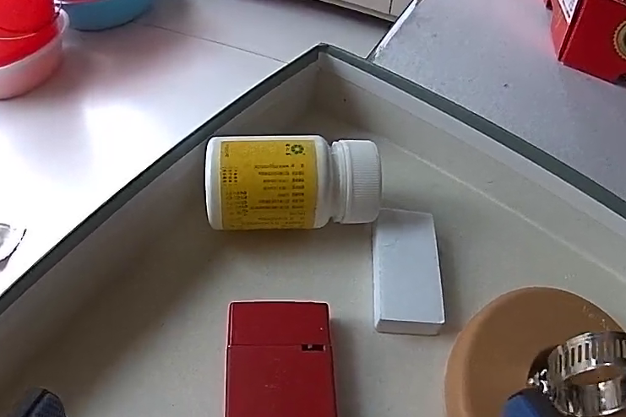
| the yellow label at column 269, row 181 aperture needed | 3 centimetres |
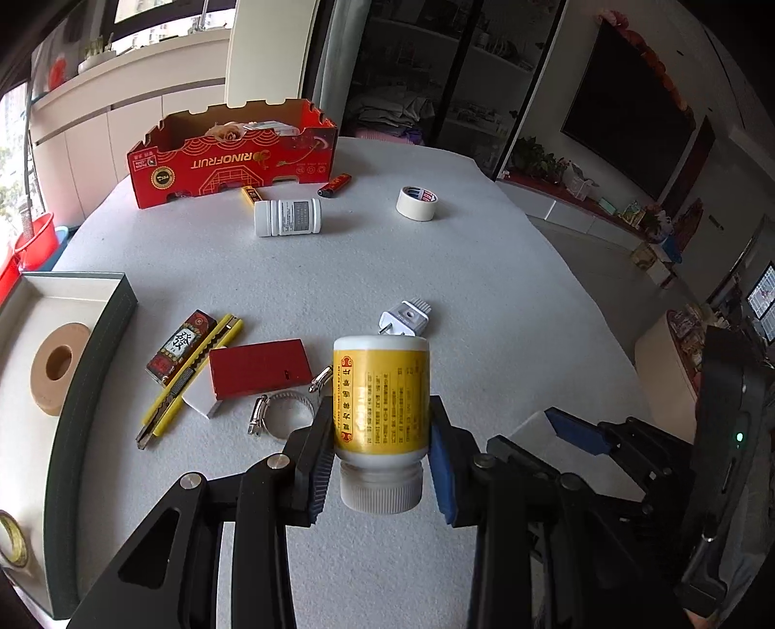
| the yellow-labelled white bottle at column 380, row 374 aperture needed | 3 centimetres |
